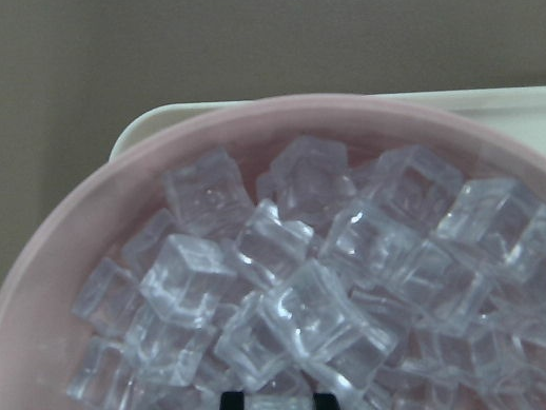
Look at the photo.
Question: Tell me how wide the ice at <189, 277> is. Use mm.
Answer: 25

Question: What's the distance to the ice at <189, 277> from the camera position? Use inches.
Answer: 6.4

